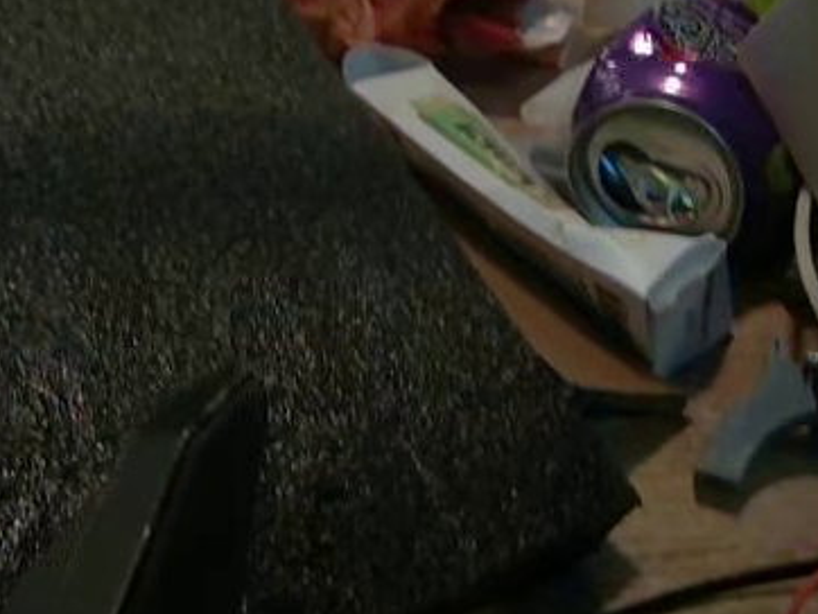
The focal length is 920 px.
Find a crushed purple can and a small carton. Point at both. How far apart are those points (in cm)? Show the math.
Crushed purple can: at (672, 134), depth ≈ 23.8 cm
Small carton: at (547, 211), depth ≈ 22.7 cm
Offset in the image plane ≈ 3.9 cm
Depth offset = 23.8 − 22.7 = 1.1 cm
Distance = √(offset in the image plane² + depth offset²) = √(3.9² + 1.1²) = 4.1 cm
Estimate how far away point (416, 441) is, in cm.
16.2
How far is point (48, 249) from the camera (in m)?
0.16
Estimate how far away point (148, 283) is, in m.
0.16
